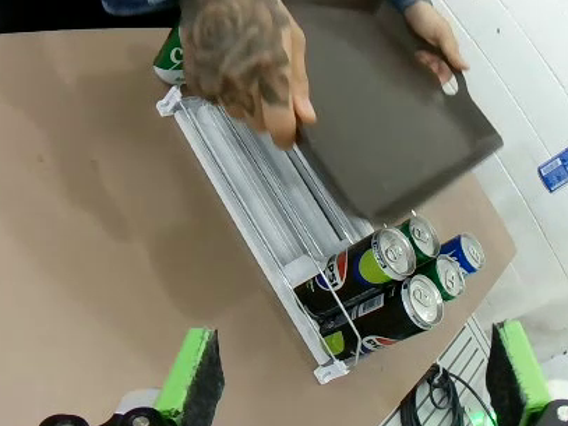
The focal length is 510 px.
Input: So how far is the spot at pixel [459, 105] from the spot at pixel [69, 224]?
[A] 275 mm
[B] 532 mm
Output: [B]
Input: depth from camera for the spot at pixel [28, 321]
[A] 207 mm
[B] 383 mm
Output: [B]
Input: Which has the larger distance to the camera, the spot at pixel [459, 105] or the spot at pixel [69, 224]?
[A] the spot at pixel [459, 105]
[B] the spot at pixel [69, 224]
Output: [A]
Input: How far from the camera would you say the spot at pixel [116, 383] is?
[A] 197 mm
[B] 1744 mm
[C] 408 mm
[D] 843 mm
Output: [C]
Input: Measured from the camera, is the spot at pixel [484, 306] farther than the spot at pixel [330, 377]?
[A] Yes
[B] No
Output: [A]
